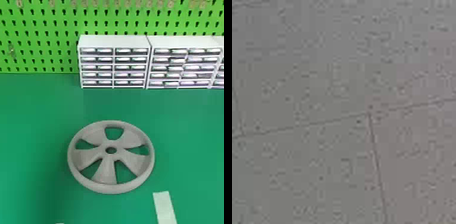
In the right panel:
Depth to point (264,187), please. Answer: Approximately 100.7 cm.
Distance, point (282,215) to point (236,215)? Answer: They're about 11.0 cm apart.
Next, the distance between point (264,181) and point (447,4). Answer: Roughly 58.1 cm in a straight line.
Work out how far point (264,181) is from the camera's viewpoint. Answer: Depth: 100.5 cm.
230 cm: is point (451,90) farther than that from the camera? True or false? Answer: False
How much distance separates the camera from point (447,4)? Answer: 97.6 cm, roughly.
